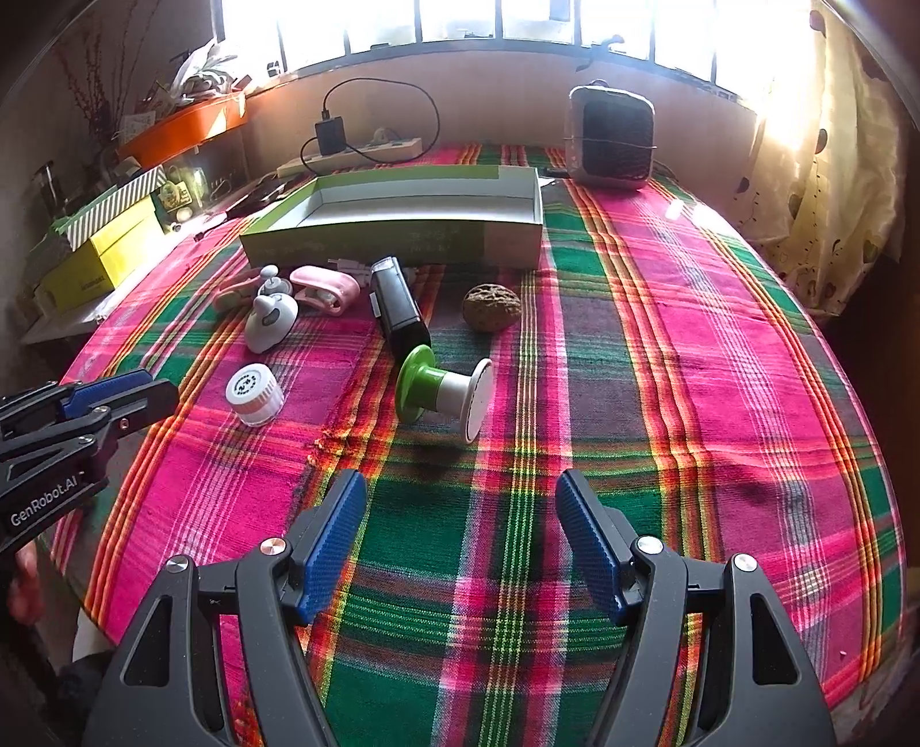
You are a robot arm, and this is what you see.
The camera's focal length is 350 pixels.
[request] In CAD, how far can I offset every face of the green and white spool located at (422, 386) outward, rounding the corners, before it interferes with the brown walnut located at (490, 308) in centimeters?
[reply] 4.1
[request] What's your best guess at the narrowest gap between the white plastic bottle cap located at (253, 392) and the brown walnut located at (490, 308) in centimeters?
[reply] 10.0
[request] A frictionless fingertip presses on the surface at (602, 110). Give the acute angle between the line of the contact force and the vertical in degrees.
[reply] 79
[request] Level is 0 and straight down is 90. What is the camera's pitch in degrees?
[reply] 47
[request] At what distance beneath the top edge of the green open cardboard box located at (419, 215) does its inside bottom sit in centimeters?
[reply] 3.3
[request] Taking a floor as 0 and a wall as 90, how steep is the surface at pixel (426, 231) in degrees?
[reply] 90
